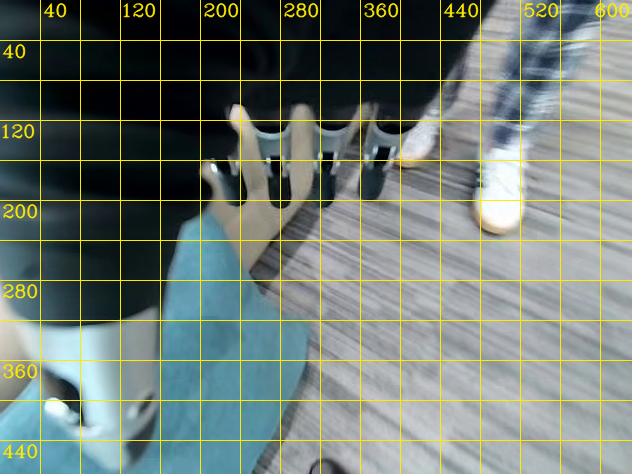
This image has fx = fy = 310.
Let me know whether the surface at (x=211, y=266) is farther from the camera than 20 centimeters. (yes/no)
Yes
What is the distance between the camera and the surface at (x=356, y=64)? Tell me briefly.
Roughly 7.1 centimeters from the viewpoint.
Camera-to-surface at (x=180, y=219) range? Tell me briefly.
I'd say 6.2 centimeters.
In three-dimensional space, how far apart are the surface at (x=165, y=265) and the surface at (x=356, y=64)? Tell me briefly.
I'd say 6.3 centimeters.
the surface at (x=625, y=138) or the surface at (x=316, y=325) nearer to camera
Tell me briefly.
Going with the surface at (x=316, y=325).
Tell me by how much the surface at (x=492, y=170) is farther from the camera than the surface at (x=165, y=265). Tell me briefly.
The surface at (x=492, y=170) sits 60.9 centimeters further back.
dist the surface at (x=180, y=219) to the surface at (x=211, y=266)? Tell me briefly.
They're about 29.4 centimeters apart.
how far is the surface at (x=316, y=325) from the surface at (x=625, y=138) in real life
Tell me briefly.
About 89.1 centimeters.
